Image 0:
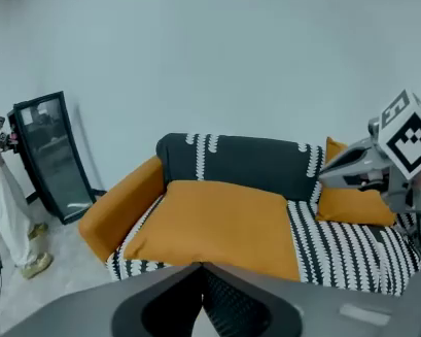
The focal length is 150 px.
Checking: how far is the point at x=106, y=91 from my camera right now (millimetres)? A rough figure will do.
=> 889
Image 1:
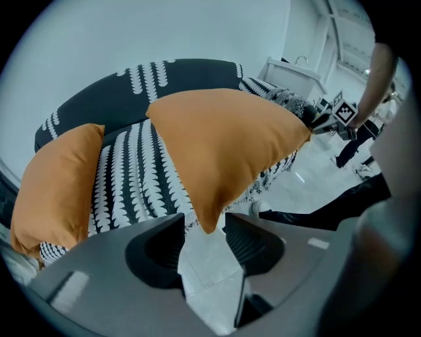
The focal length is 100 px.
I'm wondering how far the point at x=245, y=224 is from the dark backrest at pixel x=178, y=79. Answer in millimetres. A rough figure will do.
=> 678
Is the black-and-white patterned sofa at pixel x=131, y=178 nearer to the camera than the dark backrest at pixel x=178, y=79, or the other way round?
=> black-and-white patterned sofa
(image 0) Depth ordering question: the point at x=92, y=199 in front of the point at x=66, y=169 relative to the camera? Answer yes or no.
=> No
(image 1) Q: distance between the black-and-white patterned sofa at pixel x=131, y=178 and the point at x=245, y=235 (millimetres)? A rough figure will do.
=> 302
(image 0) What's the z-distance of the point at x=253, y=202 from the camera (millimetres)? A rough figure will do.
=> 508
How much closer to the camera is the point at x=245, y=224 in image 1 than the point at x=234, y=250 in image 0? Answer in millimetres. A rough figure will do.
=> 289
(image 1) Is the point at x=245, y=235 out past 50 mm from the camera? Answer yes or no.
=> Yes
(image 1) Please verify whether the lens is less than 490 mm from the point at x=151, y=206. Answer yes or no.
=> Yes
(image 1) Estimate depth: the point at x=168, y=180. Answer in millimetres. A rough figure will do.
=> 243
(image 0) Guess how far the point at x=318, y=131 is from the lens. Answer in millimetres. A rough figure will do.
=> 727
